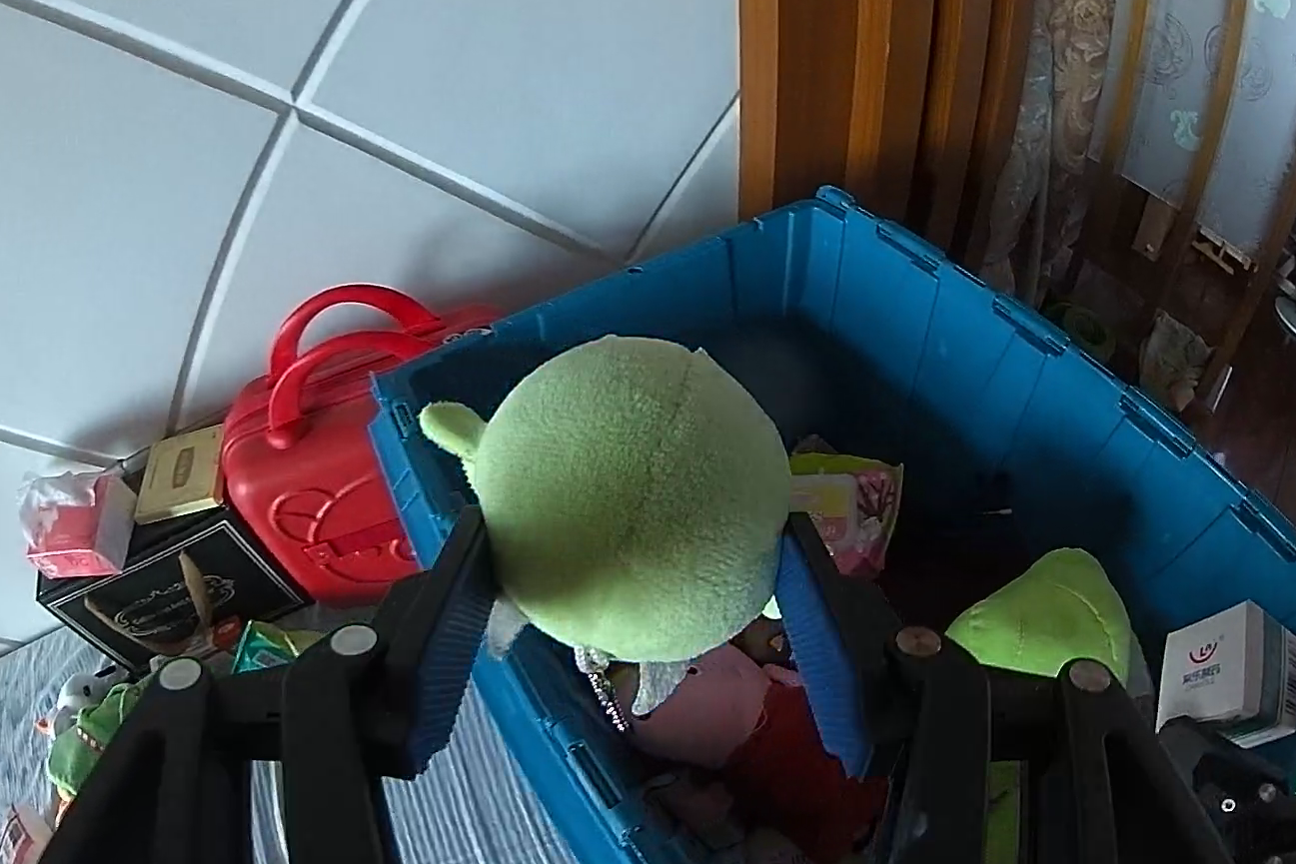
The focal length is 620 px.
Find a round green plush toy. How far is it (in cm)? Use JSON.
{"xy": [629, 475], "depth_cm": 10.1}
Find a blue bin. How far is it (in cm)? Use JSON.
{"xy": [933, 372], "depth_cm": 46.0}
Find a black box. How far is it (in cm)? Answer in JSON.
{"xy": [145, 597], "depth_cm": 43.7}
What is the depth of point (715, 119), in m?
0.69
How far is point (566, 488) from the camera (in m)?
0.10
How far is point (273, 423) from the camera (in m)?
0.43
